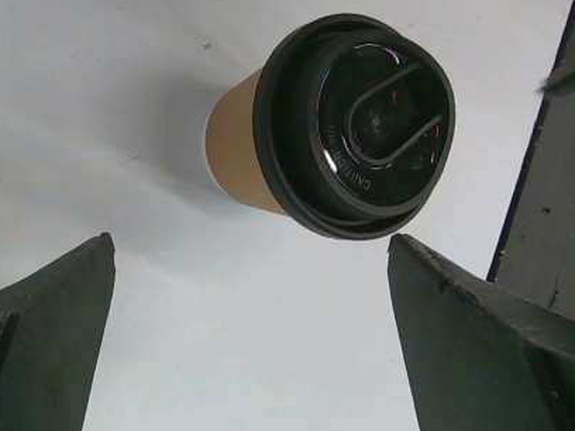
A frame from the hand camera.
### Report the depth value at the cup.
192 millimetres

### gripper to the cup: go left or go right?
right

